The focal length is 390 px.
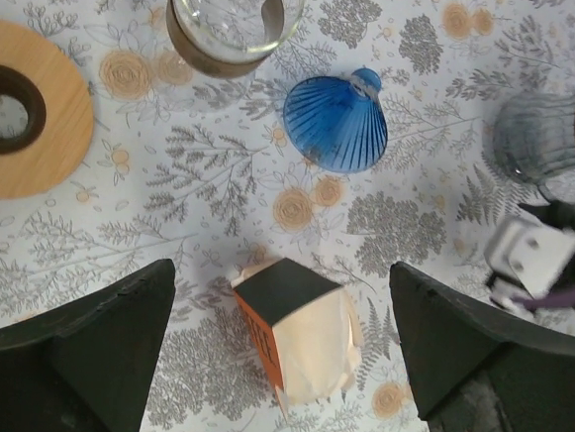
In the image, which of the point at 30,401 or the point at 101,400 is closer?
the point at 30,401

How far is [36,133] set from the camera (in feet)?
0.87

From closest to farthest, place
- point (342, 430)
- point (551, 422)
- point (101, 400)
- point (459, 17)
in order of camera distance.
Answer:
point (551, 422)
point (101, 400)
point (342, 430)
point (459, 17)

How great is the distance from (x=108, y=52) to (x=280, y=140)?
15.8 centimetres

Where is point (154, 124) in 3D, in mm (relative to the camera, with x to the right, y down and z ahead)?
(-110, -76, 318)

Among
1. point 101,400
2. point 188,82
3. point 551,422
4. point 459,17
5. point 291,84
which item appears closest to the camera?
point 551,422

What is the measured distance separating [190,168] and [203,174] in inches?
0.47

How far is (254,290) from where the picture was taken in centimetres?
29.7

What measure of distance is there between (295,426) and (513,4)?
541mm

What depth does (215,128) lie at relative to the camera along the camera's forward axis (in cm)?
33.7

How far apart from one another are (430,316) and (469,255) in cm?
39.1

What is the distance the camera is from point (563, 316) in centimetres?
52.5

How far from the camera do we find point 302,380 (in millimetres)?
261

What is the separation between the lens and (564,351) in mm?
64

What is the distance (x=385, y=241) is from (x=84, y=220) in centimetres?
28.6

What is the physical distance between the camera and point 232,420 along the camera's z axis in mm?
354

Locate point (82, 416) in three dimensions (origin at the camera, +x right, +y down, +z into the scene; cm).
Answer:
(-4.4, 4.3, 8.2)

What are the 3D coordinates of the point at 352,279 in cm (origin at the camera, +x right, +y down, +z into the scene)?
(6.7, 6.5, 39.6)

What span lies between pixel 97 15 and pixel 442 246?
1.322ft

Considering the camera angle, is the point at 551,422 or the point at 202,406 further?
the point at 202,406

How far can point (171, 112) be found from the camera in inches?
12.69

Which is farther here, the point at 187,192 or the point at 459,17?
the point at 459,17

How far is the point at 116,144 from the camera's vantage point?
0.31 metres
